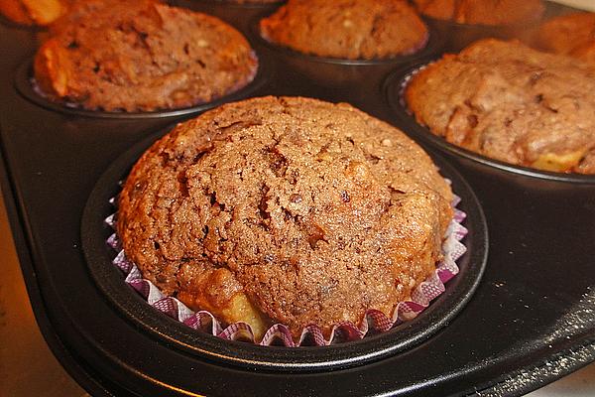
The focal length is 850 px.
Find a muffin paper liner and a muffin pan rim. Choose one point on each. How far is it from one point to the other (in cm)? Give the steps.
Muffin paper liner: at (313, 330), depth ≈ 16.6 cm
Muffin pan rim: at (274, 354), depth ≈ 15.5 cm
Difference in the image plane ≈ 0.8 cm
Depth difference = 16.6 − 15.5 = 1.1 cm
Straight-line distance = √(difference in the image plane² + depth difference²) = √(0.8² + 1.1²) = 1.4 cm
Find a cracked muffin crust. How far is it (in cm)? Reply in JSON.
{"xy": [284, 213], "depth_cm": 17.0}
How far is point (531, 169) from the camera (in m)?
0.213
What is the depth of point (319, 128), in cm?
18.8
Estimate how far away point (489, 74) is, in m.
0.230
